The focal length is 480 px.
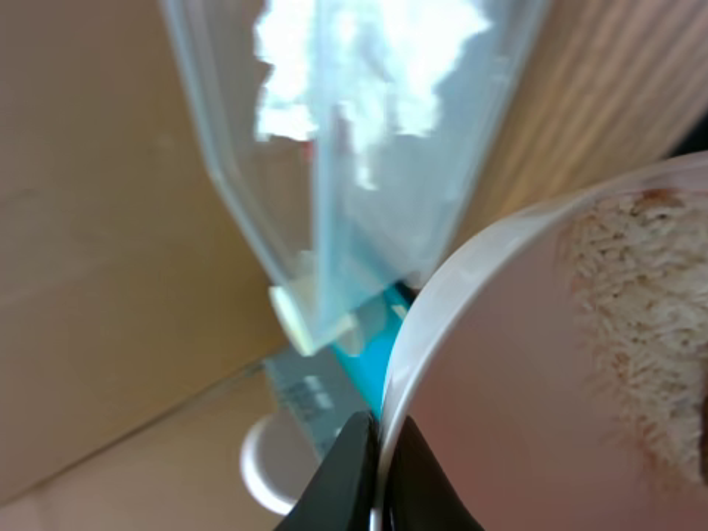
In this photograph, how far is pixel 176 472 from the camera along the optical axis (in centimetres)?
123.0

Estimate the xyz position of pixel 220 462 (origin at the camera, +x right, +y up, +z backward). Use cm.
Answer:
(-34.2, -50.9, -125.3)

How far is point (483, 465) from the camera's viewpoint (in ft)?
0.396

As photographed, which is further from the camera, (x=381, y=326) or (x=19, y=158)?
(x=19, y=158)

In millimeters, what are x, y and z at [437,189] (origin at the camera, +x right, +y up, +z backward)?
(56, 50, -314)

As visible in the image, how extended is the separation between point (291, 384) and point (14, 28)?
55.5 centimetres

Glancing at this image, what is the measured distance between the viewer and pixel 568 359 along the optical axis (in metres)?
0.118

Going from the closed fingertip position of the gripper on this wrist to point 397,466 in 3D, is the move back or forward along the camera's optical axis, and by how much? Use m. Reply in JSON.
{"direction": "back", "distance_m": 0.024}

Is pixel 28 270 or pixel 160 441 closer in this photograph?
pixel 28 270

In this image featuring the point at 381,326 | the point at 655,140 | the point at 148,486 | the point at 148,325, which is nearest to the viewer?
the point at 655,140

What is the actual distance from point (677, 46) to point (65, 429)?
3.795 feet

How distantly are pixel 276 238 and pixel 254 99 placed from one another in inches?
4.31

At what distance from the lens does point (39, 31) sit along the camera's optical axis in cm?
43.3

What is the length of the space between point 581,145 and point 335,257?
0.130 metres

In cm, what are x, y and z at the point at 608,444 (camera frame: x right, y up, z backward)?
(6.8, -4.8, -12.3)

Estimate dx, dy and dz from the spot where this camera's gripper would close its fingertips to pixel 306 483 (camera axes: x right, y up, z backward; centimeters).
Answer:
(-8.1, -31.9, -68.6)

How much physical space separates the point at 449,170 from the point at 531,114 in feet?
0.247

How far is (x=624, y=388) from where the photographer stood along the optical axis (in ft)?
0.392

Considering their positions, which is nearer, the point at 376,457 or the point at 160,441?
the point at 376,457

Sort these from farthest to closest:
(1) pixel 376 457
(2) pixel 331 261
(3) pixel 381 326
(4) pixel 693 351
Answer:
(3) pixel 381 326
(2) pixel 331 261
(4) pixel 693 351
(1) pixel 376 457

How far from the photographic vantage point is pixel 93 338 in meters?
0.808

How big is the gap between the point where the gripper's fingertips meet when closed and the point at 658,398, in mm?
78

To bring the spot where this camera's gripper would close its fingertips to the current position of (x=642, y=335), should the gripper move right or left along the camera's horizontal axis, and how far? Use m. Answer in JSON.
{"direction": "right", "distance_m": 0.067}

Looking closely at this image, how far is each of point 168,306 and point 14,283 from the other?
25.6 cm

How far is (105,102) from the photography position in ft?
1.686

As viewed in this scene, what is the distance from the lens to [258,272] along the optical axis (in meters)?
0.934

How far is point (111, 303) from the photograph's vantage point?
0.765 meters
